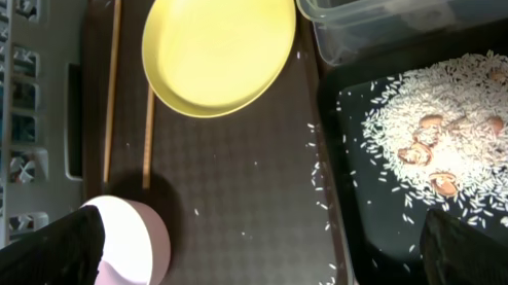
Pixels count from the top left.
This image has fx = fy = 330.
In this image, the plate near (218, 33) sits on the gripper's left.
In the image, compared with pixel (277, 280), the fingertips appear higher.
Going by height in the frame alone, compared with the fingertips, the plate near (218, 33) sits higher.
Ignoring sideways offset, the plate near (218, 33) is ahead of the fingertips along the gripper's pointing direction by 30.5 cm.
